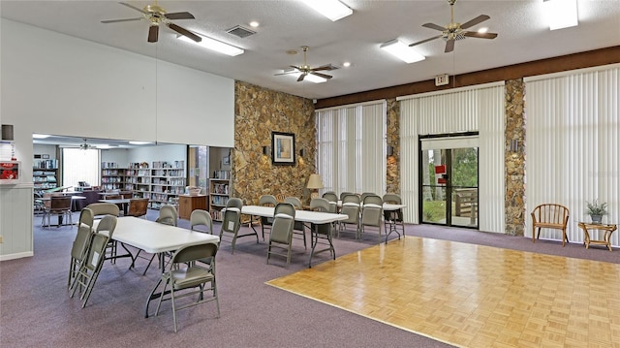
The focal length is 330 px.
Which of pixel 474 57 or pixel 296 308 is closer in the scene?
pixel 296 308

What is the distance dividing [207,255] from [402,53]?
5.41 m

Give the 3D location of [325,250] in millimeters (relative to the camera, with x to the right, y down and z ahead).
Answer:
(263, 1257, 5445)

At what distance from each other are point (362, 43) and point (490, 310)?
483 centimetres

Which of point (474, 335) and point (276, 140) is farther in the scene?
point (276, 140)

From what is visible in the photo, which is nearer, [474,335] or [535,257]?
[474,335]

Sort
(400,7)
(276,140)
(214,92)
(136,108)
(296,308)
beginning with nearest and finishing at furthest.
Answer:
1. (296,308)
2. (400,7)
3. (136,108)
4. (214,92)
5. (276,140)

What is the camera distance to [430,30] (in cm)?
564

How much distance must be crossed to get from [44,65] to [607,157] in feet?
34.5

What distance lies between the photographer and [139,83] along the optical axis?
687 centimetres

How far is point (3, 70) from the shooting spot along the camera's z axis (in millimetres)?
5258

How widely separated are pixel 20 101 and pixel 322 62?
5500mm

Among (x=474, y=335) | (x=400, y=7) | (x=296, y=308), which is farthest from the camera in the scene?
(x=400, y=7)

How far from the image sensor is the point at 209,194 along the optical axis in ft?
31.9

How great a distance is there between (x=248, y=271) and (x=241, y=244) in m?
1.83

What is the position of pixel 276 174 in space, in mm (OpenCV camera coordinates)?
(-1005, 29, 9969)

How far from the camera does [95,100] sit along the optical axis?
6.27 metres

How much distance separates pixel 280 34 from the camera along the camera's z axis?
5773mm

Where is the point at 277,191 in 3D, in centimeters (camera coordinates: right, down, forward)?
(-98, 52, 998)

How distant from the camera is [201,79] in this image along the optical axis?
805cm

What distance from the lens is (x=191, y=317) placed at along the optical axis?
10.8ft

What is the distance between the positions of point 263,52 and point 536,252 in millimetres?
6409

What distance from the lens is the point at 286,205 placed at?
17.3ft
